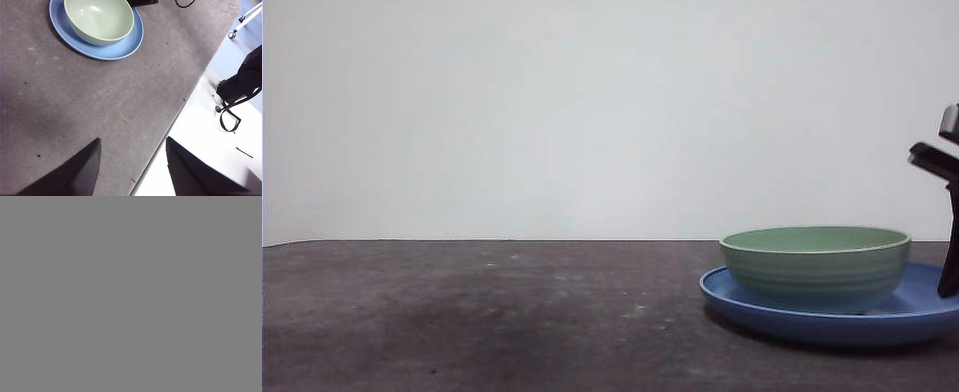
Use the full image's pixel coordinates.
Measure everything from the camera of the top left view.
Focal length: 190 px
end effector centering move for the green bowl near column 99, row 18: 3 inches left / 4 inches up
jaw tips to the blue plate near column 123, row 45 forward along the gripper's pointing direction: 13 inches
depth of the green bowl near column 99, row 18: 17 inches
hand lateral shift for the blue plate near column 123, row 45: 1 inch left
